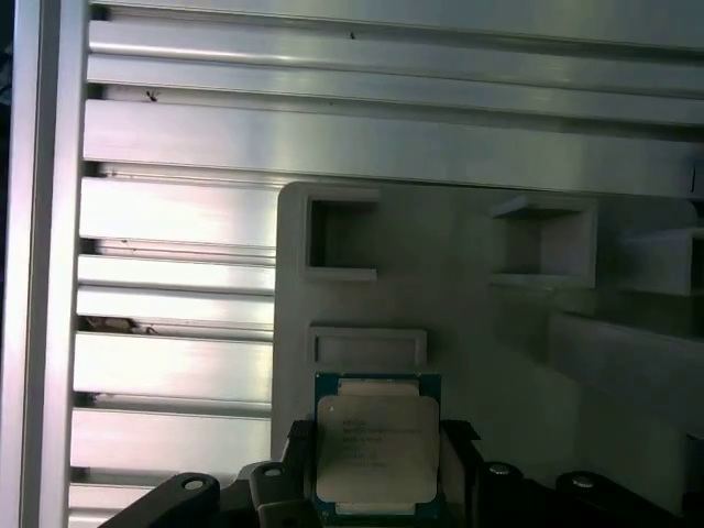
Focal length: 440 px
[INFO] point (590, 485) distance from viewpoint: 10.2 centimetres.
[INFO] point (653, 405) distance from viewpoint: 15.0 centimetres.
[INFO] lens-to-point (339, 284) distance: 21.8 centimetres.
